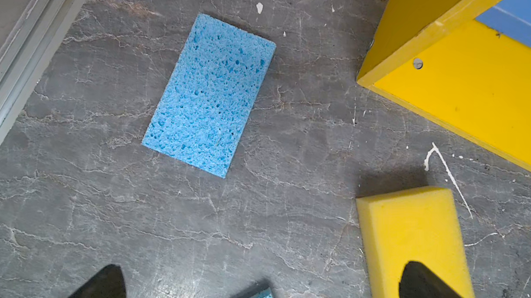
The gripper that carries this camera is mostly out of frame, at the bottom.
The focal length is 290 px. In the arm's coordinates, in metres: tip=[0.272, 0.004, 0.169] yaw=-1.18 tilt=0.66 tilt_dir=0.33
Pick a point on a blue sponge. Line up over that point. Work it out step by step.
Blue sponge: at (202, 113)
Where the gripper would land: (252, 219)
Error right in the image: about -0.043 m
Error up in the image: about 0.084 m
Image right, in the arm's axes = (cos(yaw), sin(yaw)) = (cos(-1.18), sin(-1.18)) = (0.381, -0.925)
Image up, in the arm's axes = (-sin(yaw), cos(yaw)) = (0.925, 0.381)
Move = error right * image right + error up * image up = -0.043 * (0.381, -0.925) + 0.084 * (0.925, 0.381) = (0.061, 0.072) m
New position = tip + move = (0.272, 0.004) + (0.061, 0.072) = (0.333, 0.076) m
Distance to move = sqrt(0.061^2 + 0.072^2) = 0.094 m
Lined up before moving (within 0.02 m)? 0.094 >= 0.02, so no
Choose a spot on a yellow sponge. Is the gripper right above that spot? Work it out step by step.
Yellow sponge: at (408, 220)
Where the gripper would land: (252, 219)
Error right in the image: about 0.122 m
Error up in the image: about 0.002 m
Image right, in the arm's axes = (cos(yaw), sin(yaw)) = (cos(-1.18), sin(-1.18)) = (0.381, -0.925)
Image up, in the arm's axes = (-sin(yaw), cos(yaw)) = (0.925, 0.381)
Move = error right * image right + error up * image up = 0.122 * (0.381, -0.925) + 0.002 * (0.925, 0.381) = (0.048, -0.112) m
New position = tip + move = (0.272, 0.004) + (0.048, -0.112) = (0.320, -0.108) m
Distance to move = sqrt(0.048^2 + (-0.112)^2) = 0.122 m
Lined up (within 0.02 m)? 0.122 >= 0.02, so no
